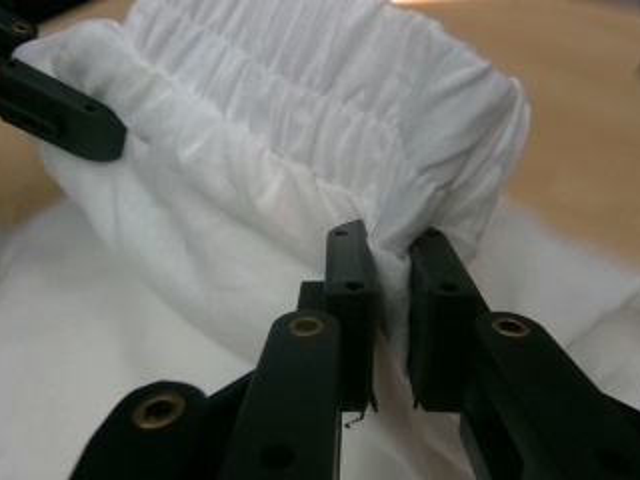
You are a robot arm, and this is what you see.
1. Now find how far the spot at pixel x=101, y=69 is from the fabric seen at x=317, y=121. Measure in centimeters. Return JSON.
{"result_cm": 8.0}
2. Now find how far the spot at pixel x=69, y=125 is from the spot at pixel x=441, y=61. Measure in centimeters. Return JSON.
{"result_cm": 12.9}
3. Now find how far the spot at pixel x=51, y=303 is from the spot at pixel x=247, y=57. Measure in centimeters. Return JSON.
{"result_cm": 18.6}
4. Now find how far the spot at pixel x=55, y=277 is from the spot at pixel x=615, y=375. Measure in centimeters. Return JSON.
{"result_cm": 29.2}
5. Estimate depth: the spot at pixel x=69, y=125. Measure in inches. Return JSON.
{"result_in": 6.1}
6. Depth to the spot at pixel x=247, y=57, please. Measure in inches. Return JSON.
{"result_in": 5.6}
